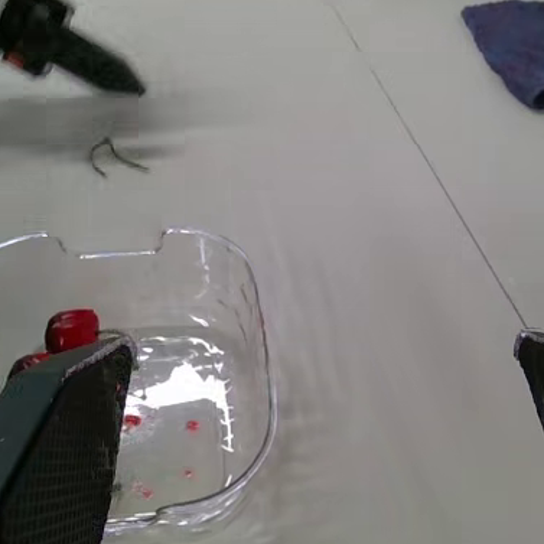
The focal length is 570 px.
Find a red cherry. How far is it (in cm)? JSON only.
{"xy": [69, 328], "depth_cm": 32.2}
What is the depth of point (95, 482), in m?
0.081
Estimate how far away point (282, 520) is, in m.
0.281
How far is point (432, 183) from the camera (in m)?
0.436
